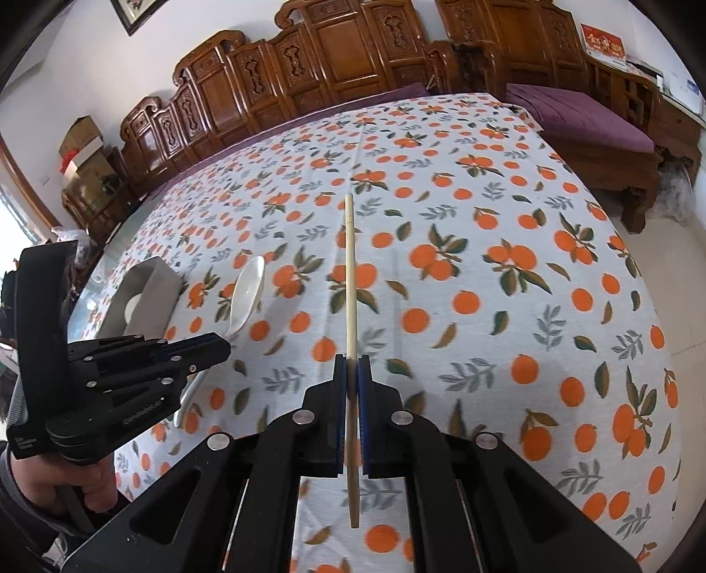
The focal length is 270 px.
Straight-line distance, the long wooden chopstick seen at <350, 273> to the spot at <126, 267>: 66.4 centimeters.
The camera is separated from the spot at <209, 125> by 115.6 centimeters.
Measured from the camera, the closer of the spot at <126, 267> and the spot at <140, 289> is the spot at <140, 289>.
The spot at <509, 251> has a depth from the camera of 20.4 centimeters.
